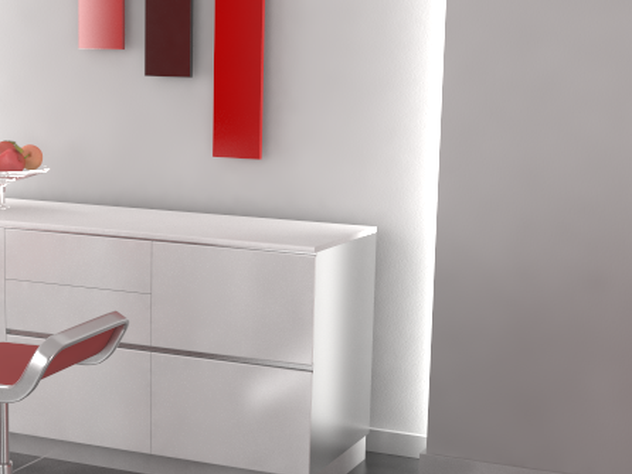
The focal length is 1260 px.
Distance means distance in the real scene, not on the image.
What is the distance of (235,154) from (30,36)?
3.48 feet

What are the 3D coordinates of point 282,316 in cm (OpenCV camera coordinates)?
(-11, 26, 414)

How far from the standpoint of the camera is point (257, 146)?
15.7 ft

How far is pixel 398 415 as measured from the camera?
4765 millimetres

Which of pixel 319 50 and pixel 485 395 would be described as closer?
pixel 485 395

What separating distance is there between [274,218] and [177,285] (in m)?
0.70

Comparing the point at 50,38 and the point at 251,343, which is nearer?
the point at 251,343

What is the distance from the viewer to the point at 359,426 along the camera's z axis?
4624 millimetres

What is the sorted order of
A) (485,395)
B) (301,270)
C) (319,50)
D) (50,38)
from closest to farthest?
(301,270) < (485,395) < (319,50) < (50,38)

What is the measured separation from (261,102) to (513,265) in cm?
116

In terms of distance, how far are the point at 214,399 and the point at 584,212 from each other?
140 cm

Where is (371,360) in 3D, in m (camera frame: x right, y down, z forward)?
(0.21, 0.47, 4.78)

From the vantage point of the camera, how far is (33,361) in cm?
275

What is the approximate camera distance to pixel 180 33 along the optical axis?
4.86 metres

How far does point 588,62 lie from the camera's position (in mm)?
4143

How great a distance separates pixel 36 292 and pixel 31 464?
63cm

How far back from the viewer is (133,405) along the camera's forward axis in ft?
14.4

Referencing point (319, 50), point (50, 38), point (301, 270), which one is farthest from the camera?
point (50, 38)

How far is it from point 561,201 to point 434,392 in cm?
82

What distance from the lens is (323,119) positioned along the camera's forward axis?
4.74 meters

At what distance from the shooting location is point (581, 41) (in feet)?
13.6

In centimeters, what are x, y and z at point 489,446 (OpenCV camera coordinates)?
(61, 74, 442)

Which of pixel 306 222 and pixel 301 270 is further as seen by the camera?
pixel 306 222
